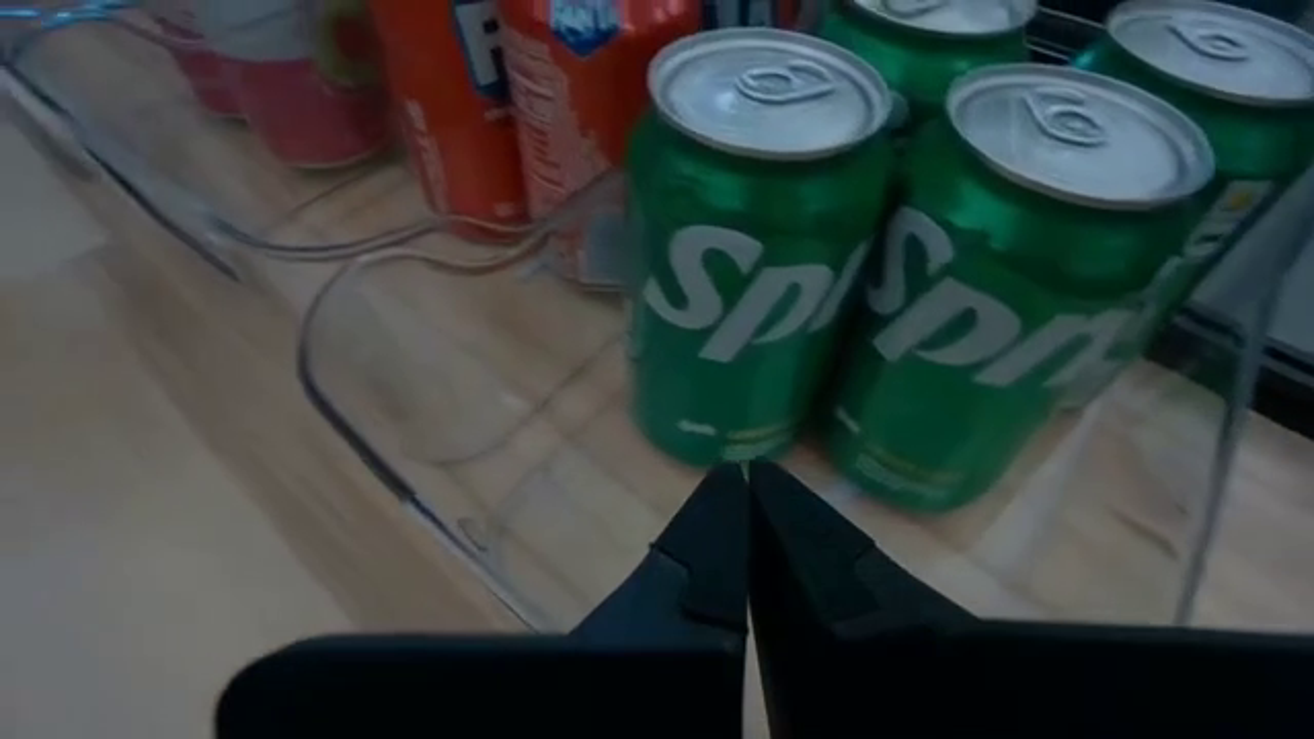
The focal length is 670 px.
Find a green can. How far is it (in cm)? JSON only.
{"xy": [760, 150], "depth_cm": 14.2}
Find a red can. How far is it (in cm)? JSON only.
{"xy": [440, 33], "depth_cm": 24.3}
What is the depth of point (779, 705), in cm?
8.0
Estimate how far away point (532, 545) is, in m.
0.216
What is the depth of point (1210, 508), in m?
0.231
